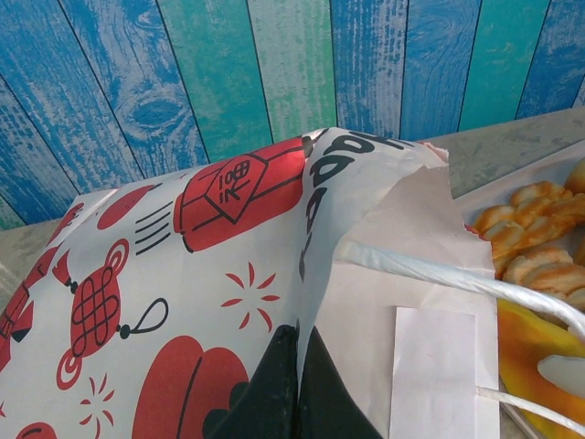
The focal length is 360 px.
the red-and-white paper bag at 228,274 distance from lens ... 0.132 m
the surface at 263,109 depth from viewpoint ... 0.477 m
distant one of the surface at 133,339, the surface at 47,321 ... The surface at 47,321
the surface at 130,141 z-depth ... 0.471 m
nearer the camera, the surface at 46,113 or the surface at 261,185 ... The surface at 261,185
depth of the surface at 41,373 ... 0.153 m
